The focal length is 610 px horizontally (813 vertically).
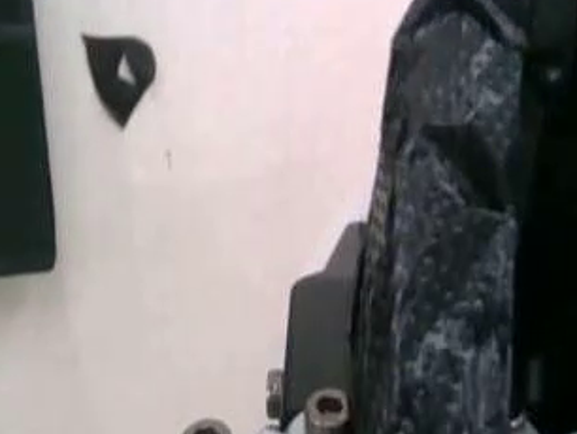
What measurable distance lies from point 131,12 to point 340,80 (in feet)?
0.598

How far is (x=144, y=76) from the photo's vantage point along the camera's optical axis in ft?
1.452

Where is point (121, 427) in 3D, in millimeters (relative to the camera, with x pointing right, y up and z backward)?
(-140, -133, -517)

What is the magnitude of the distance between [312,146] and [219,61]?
10.5 cm

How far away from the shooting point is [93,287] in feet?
1.540

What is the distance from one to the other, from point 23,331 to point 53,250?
0.070 m

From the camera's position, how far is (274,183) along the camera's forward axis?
1.720 feet

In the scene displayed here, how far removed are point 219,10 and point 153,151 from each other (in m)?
0.092

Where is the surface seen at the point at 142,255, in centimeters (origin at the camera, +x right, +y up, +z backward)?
(-11.2, -2.3, -48.2)

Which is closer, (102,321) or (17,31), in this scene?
(17,31)

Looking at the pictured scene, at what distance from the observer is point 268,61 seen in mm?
488

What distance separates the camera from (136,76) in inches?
17.34

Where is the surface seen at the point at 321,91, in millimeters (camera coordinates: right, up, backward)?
(29, 79, -521)

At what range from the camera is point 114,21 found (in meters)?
0.422

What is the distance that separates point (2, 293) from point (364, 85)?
1.027 feet

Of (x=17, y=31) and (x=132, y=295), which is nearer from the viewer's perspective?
(x=17, y=31)

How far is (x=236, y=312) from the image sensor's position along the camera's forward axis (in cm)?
54.2

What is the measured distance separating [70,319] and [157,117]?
0.432 feet

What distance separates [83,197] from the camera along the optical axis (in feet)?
1.462

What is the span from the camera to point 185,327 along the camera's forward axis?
1.707 ft
